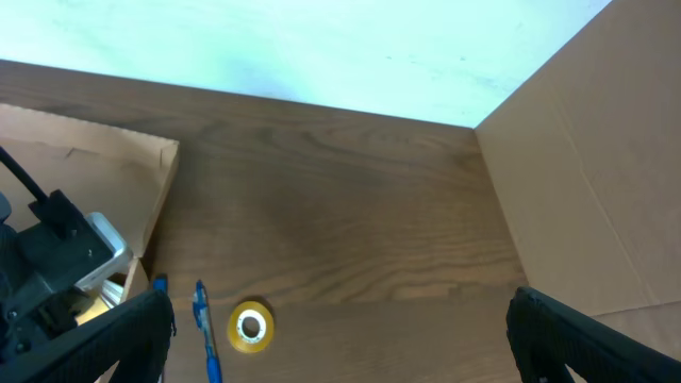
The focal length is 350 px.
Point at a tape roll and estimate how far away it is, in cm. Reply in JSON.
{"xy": [251, 340], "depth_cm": 40.4}
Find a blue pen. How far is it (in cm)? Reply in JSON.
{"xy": [199, 306], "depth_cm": 41.1}
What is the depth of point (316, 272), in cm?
48.5
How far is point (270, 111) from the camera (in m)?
0.593
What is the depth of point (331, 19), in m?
0.489
